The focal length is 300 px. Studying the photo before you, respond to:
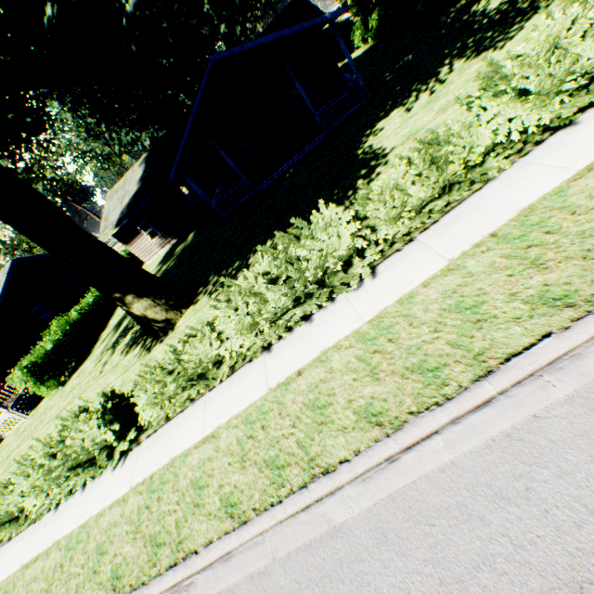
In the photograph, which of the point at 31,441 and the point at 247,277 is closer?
the point at 247,277

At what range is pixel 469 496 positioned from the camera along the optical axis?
3.03 metres

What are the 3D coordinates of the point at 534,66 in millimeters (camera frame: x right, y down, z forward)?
(4139, -4025, 5184)

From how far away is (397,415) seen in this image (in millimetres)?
3887

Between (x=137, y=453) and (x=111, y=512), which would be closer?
(x=111, y=512)

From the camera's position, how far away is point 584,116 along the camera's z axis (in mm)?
5176

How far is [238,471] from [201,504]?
0.86 metres

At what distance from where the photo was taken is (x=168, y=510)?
538 cm

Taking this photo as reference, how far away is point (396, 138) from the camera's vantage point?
32.1 ft

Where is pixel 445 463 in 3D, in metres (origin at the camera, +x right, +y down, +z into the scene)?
(1.67, 1.87, 3.33)

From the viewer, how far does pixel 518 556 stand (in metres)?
2.57

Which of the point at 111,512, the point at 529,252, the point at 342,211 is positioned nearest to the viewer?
the point at 529,252

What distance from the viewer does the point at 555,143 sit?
5191mm

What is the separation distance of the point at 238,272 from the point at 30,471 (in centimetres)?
807

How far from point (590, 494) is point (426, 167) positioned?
17.6 feet

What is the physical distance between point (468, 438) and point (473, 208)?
4042 millimetres

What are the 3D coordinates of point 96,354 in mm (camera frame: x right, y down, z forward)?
(-11343, 3222, 16766)

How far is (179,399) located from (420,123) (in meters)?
10.7

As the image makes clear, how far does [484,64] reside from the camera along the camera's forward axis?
9.25 metres

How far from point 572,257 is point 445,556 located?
3.76 metres

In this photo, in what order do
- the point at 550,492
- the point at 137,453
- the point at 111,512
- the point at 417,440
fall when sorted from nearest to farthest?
the point at 550,492, the point at 417,440, the point at 111,512, the point at 137,453

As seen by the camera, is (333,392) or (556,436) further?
(333,392)

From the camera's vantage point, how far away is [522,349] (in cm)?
346
